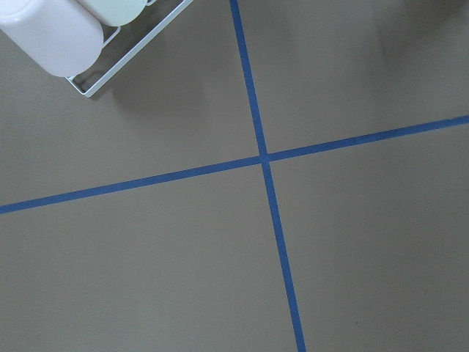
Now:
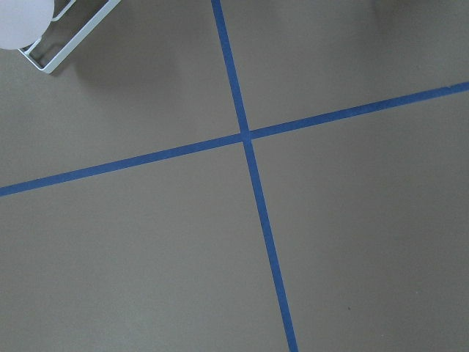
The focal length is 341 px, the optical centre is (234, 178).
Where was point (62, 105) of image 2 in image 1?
[99, 125]
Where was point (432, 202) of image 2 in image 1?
[436, 224]
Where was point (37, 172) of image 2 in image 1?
[73, 185]
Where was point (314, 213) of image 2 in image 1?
[325, 231]
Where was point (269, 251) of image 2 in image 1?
[283, 266]
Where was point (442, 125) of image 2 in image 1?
[444, 154]
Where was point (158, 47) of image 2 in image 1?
[188, 76]
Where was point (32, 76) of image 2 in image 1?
[74, 99]
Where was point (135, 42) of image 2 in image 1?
[167, 71]
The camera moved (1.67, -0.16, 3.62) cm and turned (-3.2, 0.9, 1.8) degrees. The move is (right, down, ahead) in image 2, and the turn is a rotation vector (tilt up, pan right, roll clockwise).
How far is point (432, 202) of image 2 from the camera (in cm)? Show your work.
In image 1: (436, 224)
Lens distortion: small
Corrected for the turn = (436, 224) rotated by (3.2, -0.9, -1.8) degrees = (429, 198)
Parallax in y = 198 - 202 = -4 px, too small to triangulate
Estimated depth: about 38.8 cm
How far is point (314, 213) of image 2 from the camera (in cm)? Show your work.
In image 1: (325, 231)
Lens distortion: small
Corrected for the turn = (325, 231) rotated by (3.2, -0.9, -1.8) degrees = (320, 209)
Parallax in x = 320 - 314 = 6 px, too small to triangulate
Estimated depth: about 39.1 cm
